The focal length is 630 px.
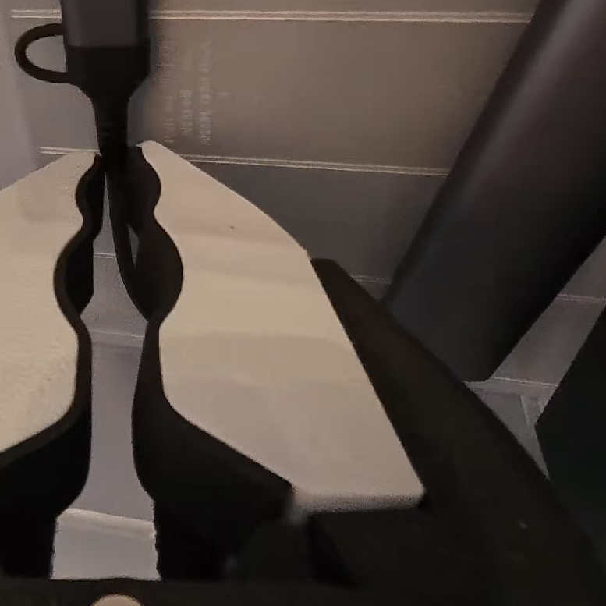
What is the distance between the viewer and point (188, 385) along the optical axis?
77 millimetres

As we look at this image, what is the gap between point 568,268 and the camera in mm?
140

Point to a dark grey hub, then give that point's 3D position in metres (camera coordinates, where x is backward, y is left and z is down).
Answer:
(575, 119), at (-0.114, -0.041, -0.031)

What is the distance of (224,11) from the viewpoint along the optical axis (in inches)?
4.47

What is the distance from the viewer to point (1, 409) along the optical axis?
0.068 meters

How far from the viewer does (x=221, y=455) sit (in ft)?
0.233

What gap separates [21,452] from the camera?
6.5 centimetres

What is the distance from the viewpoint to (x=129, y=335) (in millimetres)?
185

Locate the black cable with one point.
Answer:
(115, 128)
